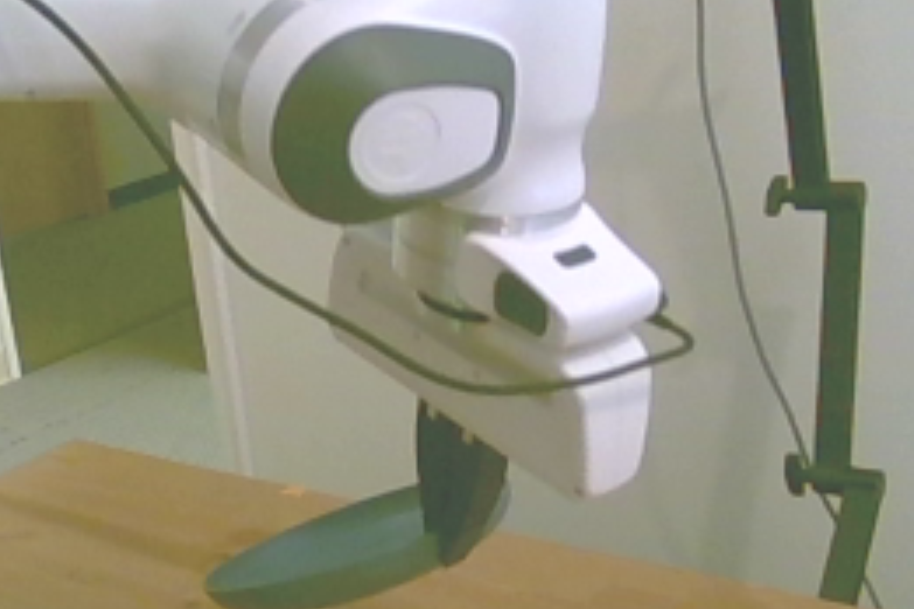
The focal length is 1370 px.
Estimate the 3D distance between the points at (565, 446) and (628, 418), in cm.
3.1
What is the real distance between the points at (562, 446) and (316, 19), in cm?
22.7
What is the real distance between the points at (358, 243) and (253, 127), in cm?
17.8
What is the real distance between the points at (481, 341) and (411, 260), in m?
0.054
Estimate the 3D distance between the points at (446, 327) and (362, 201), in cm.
14.6
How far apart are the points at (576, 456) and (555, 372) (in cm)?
3.8
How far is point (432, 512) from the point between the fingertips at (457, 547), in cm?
2.7
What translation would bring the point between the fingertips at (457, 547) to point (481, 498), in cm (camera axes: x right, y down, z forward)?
0.8, -3.1, -3.2
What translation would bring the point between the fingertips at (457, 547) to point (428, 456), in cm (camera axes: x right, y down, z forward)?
-1.7, -5.1, -2.0
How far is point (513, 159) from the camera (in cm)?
58.9
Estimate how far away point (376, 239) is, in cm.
69.5
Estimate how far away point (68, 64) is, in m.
0.588
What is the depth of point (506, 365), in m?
0.641
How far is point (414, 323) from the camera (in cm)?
68.6
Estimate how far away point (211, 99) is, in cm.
57.2
